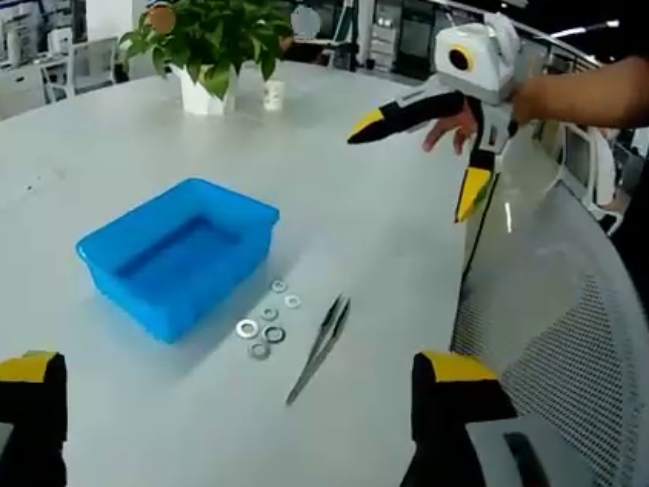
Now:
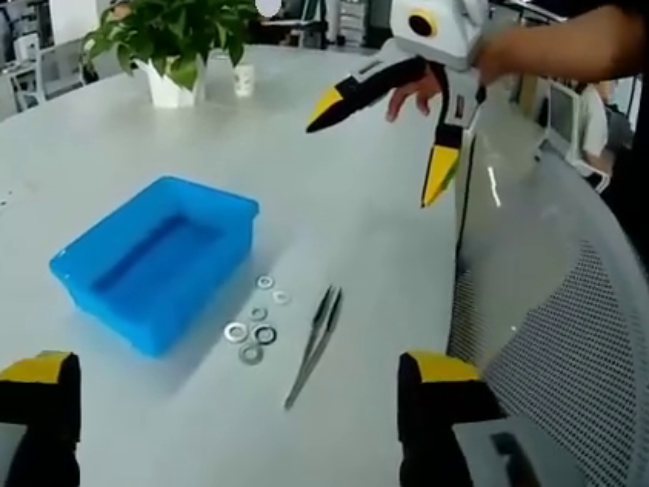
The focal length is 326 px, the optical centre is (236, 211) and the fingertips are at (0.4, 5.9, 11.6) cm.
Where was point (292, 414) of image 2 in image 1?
[293, 410]
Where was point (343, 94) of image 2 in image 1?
[385, 115]
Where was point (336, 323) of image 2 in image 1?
[341, 330]
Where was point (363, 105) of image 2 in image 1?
[402, 129]
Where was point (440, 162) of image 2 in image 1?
[474, 181]
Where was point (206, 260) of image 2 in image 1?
[226, 260]
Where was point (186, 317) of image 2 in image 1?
[202, 310]
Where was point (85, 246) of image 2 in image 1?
[109, 234]
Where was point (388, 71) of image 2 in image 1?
[428, 100]
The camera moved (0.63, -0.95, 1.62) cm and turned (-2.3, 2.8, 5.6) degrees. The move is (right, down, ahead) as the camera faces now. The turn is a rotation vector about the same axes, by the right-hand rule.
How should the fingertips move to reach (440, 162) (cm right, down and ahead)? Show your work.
In image 1: (474, 181)
Lens distortion: too large to triangulate
Depth by eye ≈ 22.5 cm
Right of the camera ≈ 16.6 cm
Down from the camera ≈ -4.0 cm
From the fingertips = (right, down, depth) − fingertips = (16.6, -4.0, 22.5) − (0.4, 5.9, 11.6) = (16.2, -9.9, 10.9) cm
Would the fingertips close on that exact spot? no
